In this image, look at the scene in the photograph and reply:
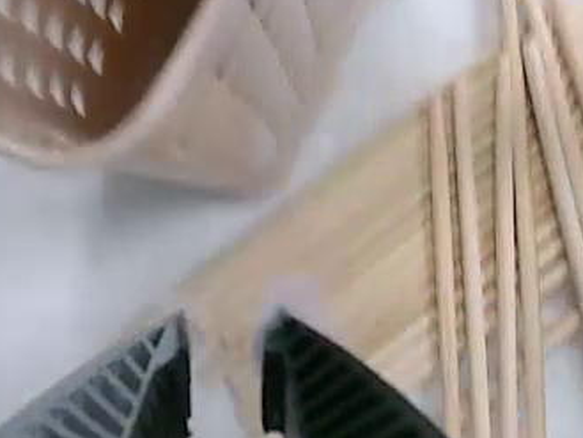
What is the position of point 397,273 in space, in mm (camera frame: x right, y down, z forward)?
(33, 17, 261)

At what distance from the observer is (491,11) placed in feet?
0.831

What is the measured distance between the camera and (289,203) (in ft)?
0.868

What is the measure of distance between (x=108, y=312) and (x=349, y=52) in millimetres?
118

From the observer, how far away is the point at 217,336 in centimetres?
26.6

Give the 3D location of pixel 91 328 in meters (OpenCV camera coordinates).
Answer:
(-0.068, 0.038, 0.273)

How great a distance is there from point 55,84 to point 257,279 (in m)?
0.090

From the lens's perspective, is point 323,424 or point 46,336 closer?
point 323,424

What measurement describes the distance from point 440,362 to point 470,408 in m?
0.016

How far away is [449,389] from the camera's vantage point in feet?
0.848

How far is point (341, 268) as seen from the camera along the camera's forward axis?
26.2 centimetres

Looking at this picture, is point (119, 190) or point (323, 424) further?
point (119, 190)

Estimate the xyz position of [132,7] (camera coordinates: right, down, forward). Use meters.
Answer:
(-0.051, -0.068, 0.254)

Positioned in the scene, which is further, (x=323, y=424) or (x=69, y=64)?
(x=69, y=64)

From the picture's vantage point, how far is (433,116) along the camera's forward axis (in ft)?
0.840

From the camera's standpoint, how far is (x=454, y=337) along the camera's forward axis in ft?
0.846

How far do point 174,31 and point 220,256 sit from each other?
78 mm

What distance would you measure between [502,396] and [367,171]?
0.261 feet

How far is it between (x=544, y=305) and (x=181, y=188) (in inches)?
4.73

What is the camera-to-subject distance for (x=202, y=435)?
26.9 cm

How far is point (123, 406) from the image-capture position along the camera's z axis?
112 millimetres
